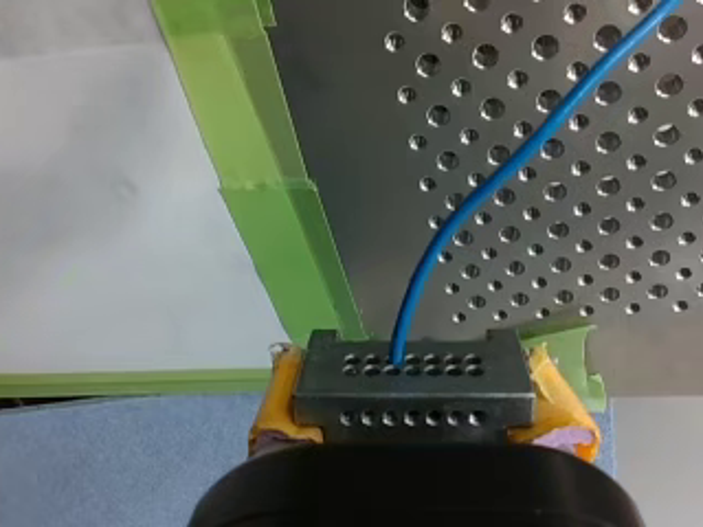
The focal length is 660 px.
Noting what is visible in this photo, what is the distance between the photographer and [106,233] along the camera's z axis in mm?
333

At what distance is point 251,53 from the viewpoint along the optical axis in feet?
0.81

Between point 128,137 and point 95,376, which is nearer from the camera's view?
point 128,137

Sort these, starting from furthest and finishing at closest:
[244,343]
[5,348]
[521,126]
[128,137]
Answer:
[5,348] > [244,343] > [128,137] > [521,126]

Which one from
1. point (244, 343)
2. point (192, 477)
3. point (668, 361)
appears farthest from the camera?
point (192, 477)

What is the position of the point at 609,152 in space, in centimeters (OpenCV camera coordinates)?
(9.7, -4.2, 24.4)

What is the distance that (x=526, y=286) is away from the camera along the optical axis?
0.980 ft

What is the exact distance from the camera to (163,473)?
1.533 ft

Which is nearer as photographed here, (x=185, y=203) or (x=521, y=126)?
(x=521, y=126)

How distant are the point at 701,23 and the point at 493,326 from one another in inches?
6.40

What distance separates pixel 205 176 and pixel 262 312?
0.289ft

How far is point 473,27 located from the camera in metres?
0.22

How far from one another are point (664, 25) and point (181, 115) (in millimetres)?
182

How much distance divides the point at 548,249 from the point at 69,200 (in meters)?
0.22

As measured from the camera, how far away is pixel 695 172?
24.3 centimetres

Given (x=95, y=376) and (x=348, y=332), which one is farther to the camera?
(x=95, y=376)

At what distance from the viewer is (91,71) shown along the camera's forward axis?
27.0cm

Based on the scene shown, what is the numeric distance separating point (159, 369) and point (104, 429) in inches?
3.07

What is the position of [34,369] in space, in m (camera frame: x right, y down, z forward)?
(-0.200, 0.068, 0.434)

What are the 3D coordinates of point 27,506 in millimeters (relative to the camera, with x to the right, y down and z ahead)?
(-235, 177, 497)

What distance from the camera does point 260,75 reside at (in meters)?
0.25

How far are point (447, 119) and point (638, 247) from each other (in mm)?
99

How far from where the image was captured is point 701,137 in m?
0.23
